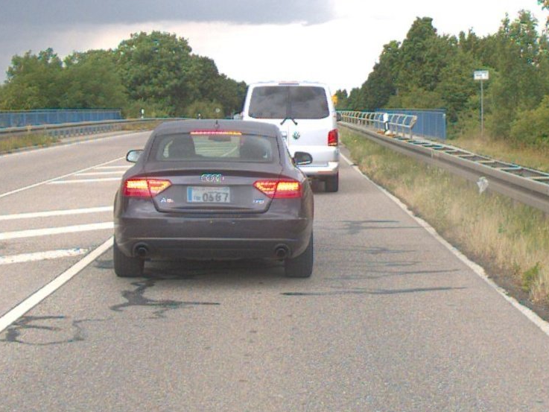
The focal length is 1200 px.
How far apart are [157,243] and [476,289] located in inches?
109

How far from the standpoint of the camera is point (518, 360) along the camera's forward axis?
7.43 metres

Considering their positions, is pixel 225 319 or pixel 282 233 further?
pixel 282 233

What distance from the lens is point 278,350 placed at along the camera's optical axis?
7.85 metres

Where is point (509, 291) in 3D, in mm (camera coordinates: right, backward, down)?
(2020, -10348, 698)

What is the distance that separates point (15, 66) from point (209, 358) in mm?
69964

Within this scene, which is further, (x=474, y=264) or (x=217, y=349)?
(x=474, y=264)

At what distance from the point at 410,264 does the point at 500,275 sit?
1.10m

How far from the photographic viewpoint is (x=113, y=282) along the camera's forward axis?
10740mm

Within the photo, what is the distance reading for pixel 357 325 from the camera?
342 inches

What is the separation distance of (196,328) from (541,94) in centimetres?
3553

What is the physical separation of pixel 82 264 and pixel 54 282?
1.30 metres

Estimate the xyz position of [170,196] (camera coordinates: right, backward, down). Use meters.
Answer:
(-0.87, -10.23, -0.08)

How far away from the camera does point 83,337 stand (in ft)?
26.8

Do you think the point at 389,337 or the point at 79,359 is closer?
the point at 79,359

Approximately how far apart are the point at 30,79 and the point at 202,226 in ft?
219

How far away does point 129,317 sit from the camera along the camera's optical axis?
356 inches

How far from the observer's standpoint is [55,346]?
798cm

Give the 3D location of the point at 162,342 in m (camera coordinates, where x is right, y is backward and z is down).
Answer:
(-0.74, -8.05, 0.85)

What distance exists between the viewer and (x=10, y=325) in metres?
8.63

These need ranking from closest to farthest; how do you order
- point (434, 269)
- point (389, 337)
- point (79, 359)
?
point (79, 359), point (389, 337), point (434, 269)

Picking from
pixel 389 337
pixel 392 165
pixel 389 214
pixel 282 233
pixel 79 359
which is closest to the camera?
pixel 79 359

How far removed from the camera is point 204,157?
34.0 feet
